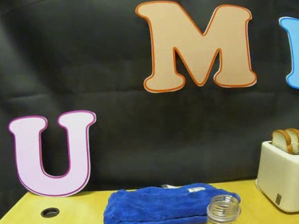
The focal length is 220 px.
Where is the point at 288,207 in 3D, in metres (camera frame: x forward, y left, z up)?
(0.401, -0.341, -0.240)

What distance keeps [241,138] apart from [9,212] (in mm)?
713

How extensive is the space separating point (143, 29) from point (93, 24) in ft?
0.469

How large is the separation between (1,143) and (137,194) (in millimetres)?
464

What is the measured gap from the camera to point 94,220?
43.9 cm

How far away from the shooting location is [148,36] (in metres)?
0.581

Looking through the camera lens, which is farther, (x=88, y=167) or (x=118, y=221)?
(x=88, y=167)

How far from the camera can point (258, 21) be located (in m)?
0.591

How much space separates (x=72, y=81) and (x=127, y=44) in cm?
19.0

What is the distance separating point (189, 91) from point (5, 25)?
63.4cm

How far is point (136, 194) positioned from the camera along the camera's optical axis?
50.2cm

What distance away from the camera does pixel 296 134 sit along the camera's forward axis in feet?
1.592

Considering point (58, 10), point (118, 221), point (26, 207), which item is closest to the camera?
point (118, 221)

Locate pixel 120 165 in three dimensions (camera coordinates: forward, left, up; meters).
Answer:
(0.613, 0.084, -0.176)

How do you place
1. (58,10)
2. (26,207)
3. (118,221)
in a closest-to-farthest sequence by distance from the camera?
(118,221) < (26,207) < (58,10)

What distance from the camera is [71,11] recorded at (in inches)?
22.39

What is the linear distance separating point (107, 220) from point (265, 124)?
0.556 meters

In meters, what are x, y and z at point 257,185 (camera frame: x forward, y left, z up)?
(0.575, -0.336, -0.243)

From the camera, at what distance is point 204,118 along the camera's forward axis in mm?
611

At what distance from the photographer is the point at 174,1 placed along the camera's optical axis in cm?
58.1

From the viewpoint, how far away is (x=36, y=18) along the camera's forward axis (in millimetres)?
563

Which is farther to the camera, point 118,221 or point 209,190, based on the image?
point 209,190

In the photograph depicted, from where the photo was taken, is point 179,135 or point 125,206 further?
point 179,135
